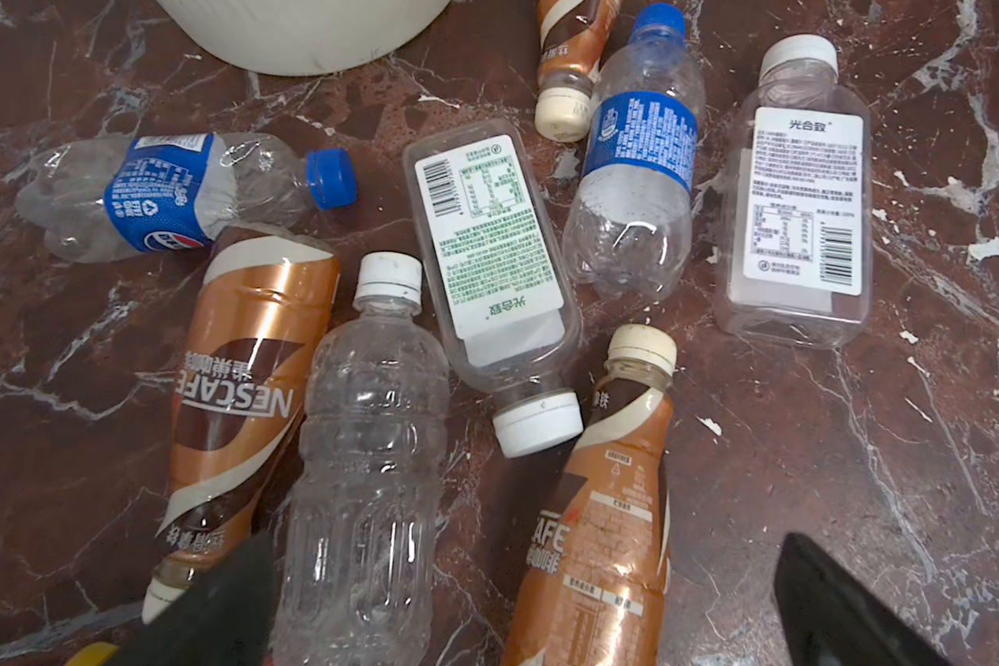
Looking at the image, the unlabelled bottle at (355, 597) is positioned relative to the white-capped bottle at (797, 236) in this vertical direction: down.
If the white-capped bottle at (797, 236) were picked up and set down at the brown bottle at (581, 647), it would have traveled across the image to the left.
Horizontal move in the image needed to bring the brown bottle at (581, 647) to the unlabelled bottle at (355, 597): left.
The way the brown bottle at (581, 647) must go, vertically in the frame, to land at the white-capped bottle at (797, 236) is up.
